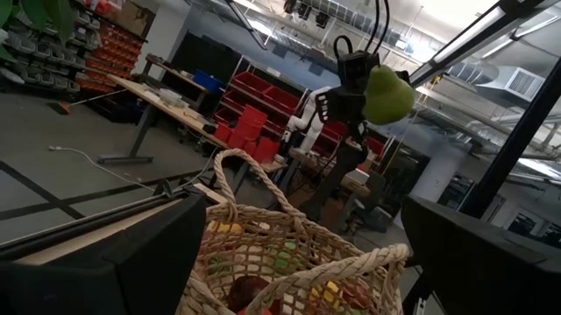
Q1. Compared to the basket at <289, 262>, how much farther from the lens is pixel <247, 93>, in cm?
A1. 311

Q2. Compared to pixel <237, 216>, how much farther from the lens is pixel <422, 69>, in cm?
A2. 266

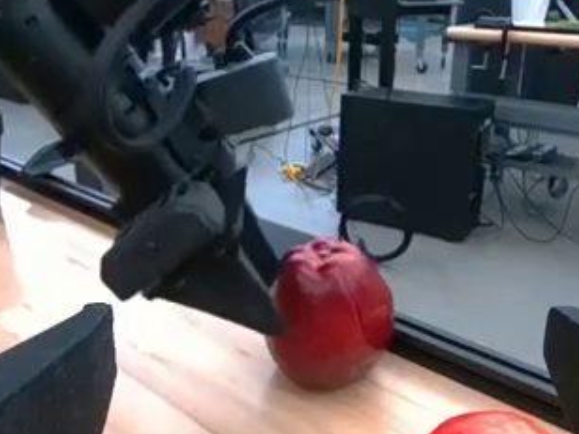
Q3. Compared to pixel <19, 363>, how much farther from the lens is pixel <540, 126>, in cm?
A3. 257

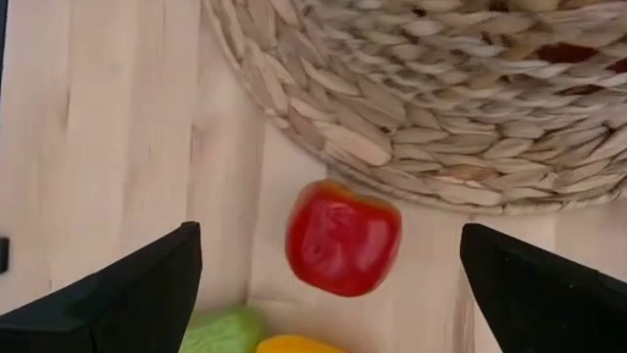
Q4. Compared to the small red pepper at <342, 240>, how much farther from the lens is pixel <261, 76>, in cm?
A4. 4

